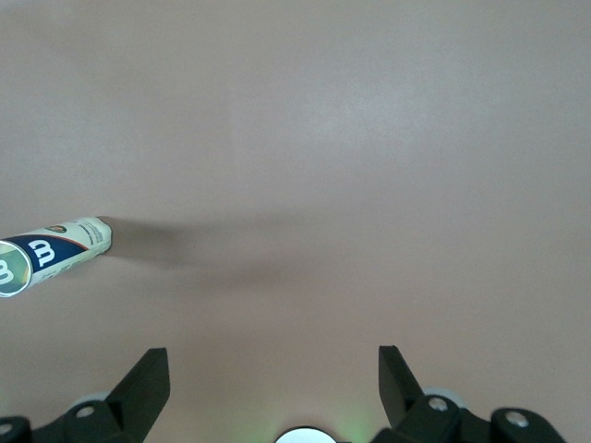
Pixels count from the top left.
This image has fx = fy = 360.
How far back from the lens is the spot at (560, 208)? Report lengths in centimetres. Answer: roughly 62.0 cm
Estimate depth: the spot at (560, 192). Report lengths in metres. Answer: roughly 0.616 m
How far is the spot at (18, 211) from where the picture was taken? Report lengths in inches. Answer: roughly 26.0 in
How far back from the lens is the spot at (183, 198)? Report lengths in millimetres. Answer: roughly 645 mm
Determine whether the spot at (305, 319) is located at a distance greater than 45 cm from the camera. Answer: yep
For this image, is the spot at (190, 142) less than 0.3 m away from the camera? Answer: nope
